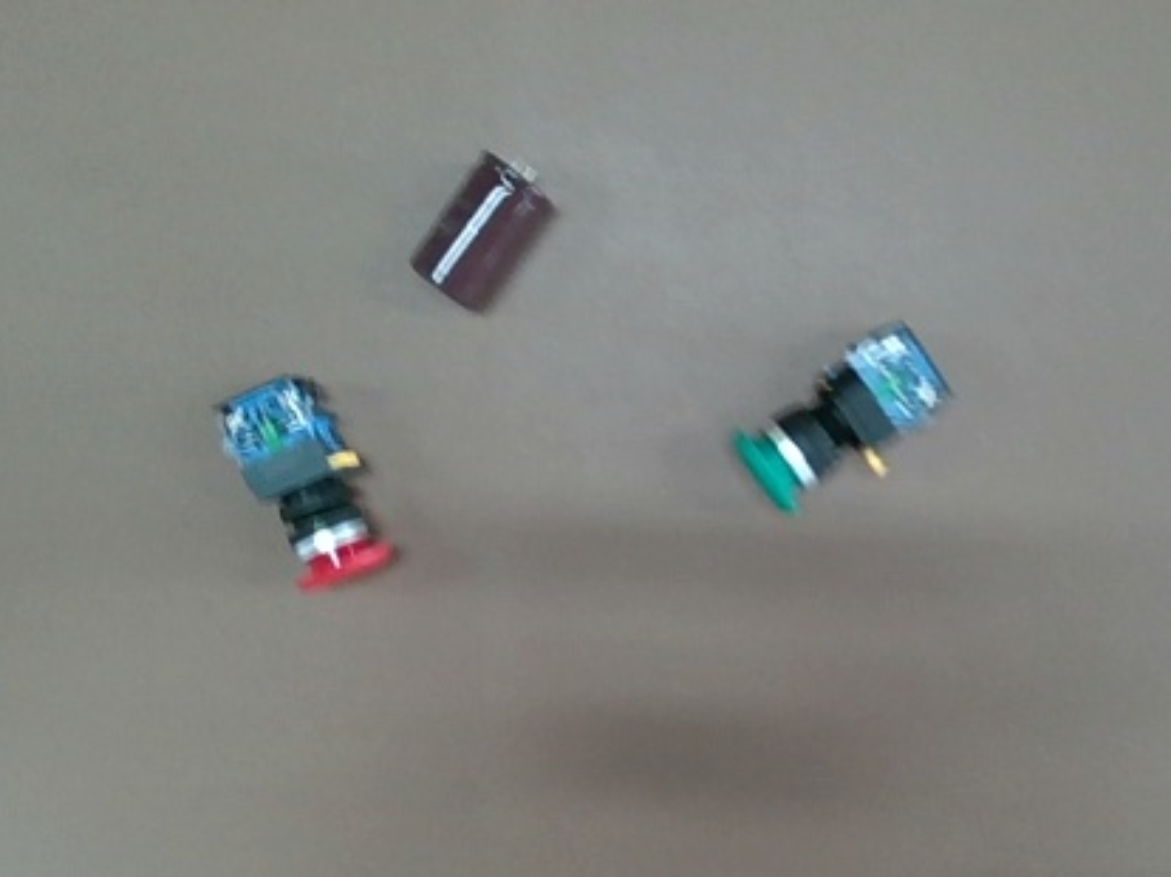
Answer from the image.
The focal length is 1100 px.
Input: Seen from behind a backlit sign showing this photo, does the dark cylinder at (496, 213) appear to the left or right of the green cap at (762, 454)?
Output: Right
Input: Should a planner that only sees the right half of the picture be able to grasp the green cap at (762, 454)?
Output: Yes
